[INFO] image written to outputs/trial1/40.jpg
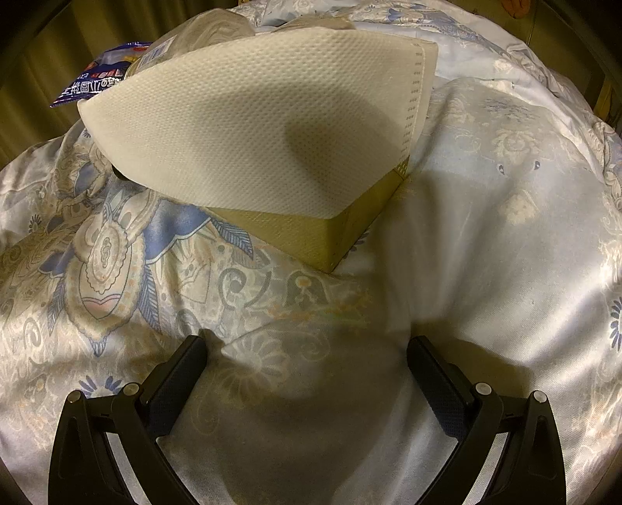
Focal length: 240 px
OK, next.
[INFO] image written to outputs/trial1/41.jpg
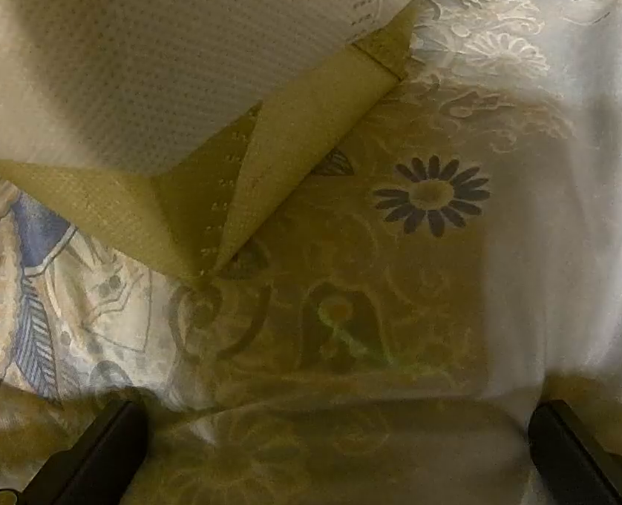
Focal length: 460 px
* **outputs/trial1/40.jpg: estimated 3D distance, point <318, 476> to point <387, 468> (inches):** 1.2
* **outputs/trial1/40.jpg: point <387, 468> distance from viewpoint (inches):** 2.9
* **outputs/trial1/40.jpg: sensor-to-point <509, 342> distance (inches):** 3.4
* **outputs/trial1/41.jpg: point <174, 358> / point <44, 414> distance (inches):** 1.7
